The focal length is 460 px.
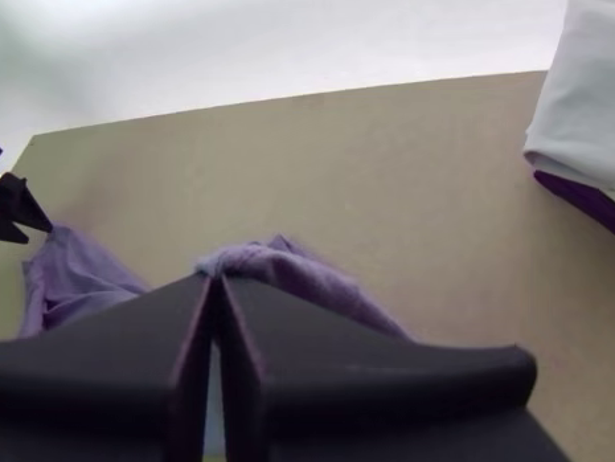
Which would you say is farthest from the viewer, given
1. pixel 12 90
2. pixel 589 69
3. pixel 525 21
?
pixel 12 90

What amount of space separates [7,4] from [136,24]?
0.794 ft

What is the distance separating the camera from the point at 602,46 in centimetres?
26.4

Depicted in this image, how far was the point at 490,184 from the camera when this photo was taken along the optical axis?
385 mm

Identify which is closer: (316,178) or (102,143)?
(316,178)

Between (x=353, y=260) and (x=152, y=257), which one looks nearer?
(x=353, y=260)

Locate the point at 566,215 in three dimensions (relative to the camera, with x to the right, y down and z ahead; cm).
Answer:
(22.2, -0.5, 34.1)

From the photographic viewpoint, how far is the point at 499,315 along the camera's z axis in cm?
32.5

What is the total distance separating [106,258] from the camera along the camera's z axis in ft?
1.627

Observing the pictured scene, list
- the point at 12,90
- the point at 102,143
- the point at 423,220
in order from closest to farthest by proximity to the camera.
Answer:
the point at 423,220 → the point at 102,143 → the point at 12,90

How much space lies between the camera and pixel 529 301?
32.1 centimetres

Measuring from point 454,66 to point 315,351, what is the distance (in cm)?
53.7

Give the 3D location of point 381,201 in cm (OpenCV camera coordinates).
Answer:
(6.9, -2.6, 41.8)

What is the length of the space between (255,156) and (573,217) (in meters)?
0.343

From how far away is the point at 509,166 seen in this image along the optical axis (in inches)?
15.18

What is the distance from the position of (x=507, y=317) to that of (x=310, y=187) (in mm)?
233

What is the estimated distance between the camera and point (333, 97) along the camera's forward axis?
0.516m

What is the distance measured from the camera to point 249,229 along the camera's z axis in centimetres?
45.6

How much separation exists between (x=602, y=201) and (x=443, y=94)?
0.715 ft

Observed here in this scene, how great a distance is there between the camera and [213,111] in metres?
0.584

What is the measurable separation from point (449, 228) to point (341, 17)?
11.02 inches

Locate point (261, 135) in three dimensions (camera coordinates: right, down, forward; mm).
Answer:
(-54, -112, 526)

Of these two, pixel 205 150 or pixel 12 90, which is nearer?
pixel 205 150
